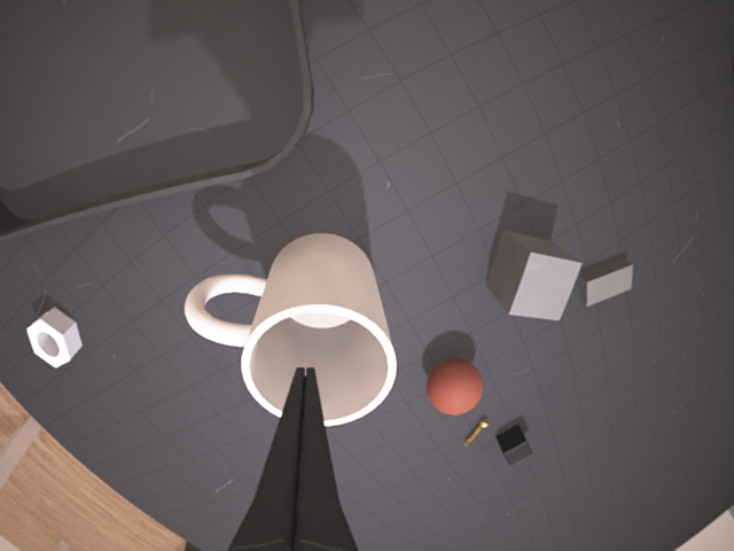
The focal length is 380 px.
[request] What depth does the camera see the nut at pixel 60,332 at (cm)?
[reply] around 21.3 cm
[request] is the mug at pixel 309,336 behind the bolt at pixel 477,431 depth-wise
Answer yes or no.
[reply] no
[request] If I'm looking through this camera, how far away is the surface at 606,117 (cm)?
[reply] around 20.7 cm
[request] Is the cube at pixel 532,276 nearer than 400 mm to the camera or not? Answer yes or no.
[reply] yes
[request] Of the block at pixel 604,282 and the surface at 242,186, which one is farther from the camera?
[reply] the block at pixel 604,282
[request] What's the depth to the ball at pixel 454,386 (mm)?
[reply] around 238 mm
